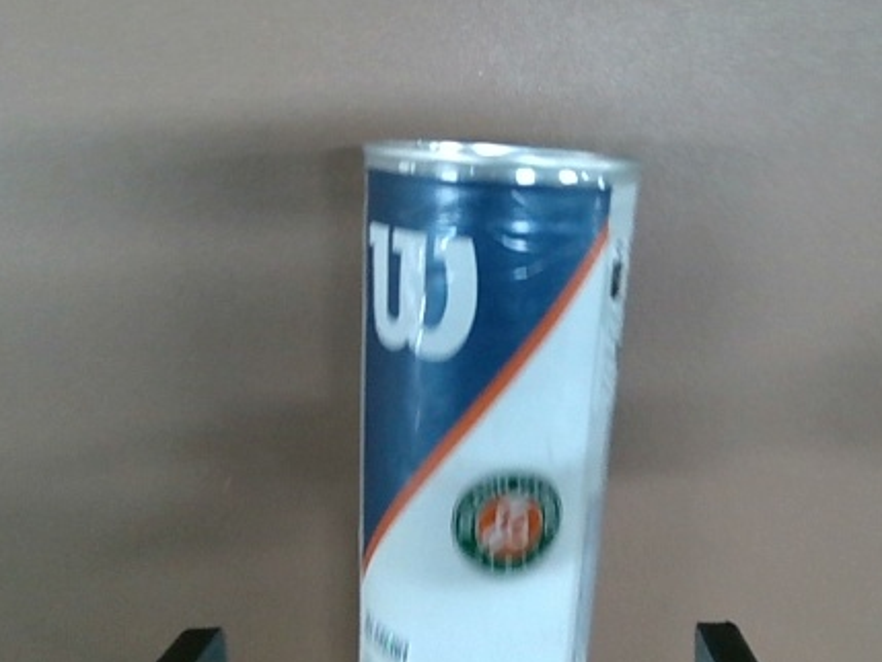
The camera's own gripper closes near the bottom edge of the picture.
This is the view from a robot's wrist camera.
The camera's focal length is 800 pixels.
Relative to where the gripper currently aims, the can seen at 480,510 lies 0.1 in right and 0.4 in up.
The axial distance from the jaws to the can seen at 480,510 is 2.0 in.
